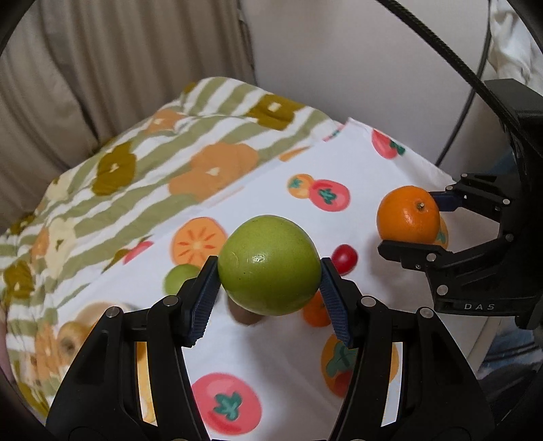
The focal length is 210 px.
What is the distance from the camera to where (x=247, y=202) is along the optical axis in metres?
0.30

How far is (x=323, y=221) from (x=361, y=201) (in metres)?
0.07

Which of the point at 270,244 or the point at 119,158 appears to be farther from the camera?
the point at 119,158

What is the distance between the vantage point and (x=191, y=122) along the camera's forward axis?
72.4 centimetres

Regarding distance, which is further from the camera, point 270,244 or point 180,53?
point 180,53

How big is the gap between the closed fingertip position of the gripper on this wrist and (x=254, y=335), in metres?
0.12

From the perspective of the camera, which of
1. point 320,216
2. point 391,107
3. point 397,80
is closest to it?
point 320,216

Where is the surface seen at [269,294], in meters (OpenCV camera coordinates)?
(0.000, 0.039, 0.087)

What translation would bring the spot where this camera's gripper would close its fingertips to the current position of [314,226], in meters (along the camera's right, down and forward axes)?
(0.058, -0.011, 0.137)

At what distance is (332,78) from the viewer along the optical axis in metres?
0.78

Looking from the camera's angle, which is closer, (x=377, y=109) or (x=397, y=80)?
(x=397, y=80)

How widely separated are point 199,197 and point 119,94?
2.847 ft

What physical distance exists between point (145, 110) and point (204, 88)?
0.42 metres

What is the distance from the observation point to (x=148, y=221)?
0.52 metres

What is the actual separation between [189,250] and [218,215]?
64 mm

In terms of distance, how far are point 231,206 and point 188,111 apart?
2.739 ft

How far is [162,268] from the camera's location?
0.25m

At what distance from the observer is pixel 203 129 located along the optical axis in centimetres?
68.6

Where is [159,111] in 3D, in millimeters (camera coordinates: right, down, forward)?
(-575, -501, 897)

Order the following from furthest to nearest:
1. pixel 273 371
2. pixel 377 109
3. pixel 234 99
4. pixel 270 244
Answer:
pixel 234 99, pixel 377 109, pixel 273 371, pixel 270 244

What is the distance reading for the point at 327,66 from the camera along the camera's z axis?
29.62 inches

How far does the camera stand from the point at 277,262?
0.297ft

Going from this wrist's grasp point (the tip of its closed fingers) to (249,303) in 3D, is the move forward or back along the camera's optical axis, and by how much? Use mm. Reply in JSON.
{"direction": "back", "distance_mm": 40}

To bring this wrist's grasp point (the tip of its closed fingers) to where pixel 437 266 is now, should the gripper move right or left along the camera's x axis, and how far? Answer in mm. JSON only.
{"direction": "right", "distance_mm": 104}

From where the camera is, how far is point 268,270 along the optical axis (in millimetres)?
89

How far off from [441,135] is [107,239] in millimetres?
1184

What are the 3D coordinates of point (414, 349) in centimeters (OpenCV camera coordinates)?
(5.1, 5.0, 4.8)
